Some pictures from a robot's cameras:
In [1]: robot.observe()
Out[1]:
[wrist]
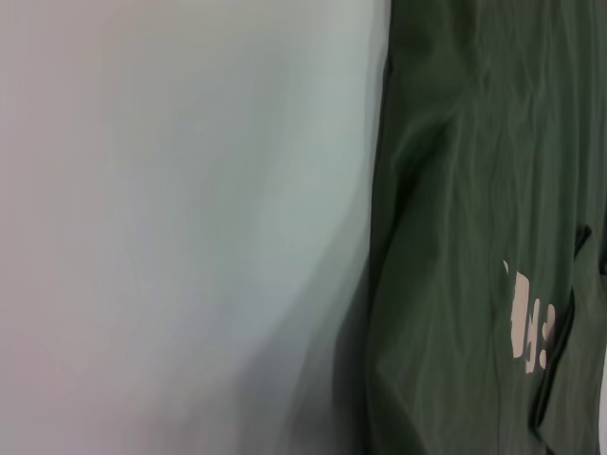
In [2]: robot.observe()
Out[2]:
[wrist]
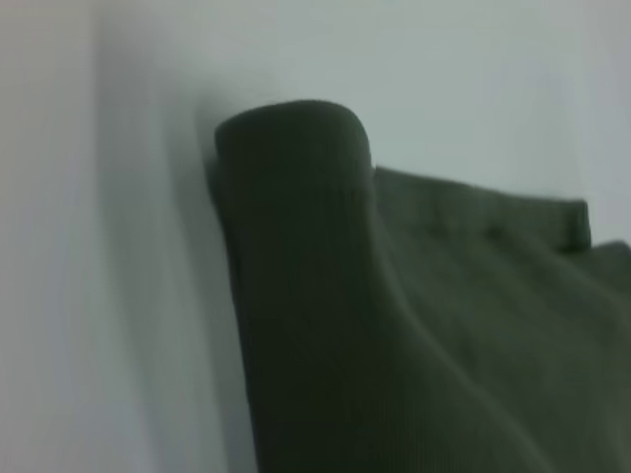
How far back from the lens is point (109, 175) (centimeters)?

17.4 cm.

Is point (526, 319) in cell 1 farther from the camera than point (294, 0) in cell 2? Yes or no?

Yes.

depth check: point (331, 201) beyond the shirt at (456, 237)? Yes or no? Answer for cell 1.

No.

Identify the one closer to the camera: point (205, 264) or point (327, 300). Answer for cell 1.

Point (205, 264).

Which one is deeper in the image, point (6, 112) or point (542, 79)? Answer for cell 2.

Point (542, 79).

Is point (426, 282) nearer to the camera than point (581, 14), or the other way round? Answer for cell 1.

Point (426, 282).

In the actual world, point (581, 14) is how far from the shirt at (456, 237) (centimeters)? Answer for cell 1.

31.9 cm.

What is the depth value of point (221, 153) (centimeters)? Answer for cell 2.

20.8 cm.

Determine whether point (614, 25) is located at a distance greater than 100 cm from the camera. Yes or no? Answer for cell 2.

No.

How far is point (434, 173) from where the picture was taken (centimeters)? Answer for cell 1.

23.8 cm.

